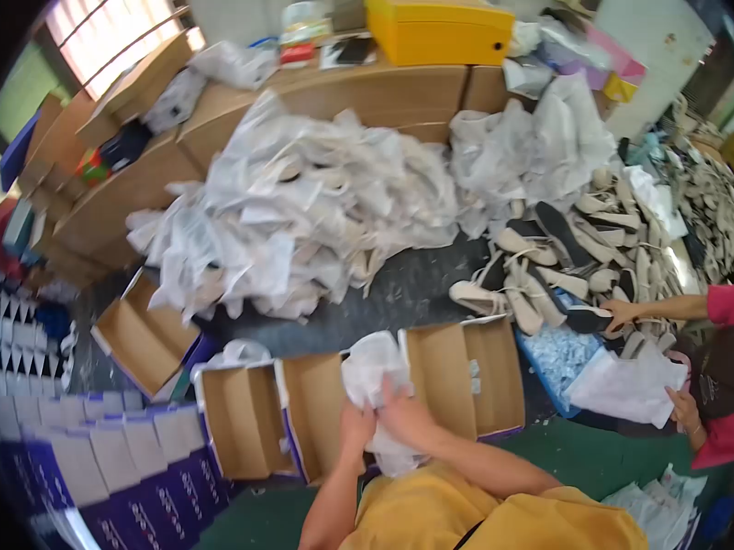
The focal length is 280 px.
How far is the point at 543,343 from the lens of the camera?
62.3cm

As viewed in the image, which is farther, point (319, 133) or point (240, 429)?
point (240, 429)

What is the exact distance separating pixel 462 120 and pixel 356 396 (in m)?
0.759

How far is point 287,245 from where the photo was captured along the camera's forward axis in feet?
2.120

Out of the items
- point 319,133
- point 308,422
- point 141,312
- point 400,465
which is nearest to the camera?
point 400,465

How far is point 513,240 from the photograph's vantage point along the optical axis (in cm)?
65.7

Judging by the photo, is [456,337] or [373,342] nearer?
[373,342]

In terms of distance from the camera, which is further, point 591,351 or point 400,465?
point 591,351

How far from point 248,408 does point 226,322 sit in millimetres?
285

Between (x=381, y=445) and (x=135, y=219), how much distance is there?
94.5 cm

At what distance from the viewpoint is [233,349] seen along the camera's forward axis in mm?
678

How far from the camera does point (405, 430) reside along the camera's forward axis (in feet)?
1.481

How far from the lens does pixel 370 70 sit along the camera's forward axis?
0.536m

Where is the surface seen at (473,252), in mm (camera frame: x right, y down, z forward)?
(315, -69, 788)

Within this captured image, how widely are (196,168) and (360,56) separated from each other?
0.544 meters

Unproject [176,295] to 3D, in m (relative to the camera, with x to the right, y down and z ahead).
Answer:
(-0.476, 0.048, 0.581)

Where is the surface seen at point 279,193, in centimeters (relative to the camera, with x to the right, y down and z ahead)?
(-18.8, -17.5, 56.7)

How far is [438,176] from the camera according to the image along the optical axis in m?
0.705

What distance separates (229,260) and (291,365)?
30.7 centimetres

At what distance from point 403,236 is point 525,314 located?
39.2 centimetres

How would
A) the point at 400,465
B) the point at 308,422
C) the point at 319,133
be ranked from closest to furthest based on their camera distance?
the point at 400,465, the point at 319,133, the point at 308,422

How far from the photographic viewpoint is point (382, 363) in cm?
56.9

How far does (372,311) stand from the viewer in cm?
75.7
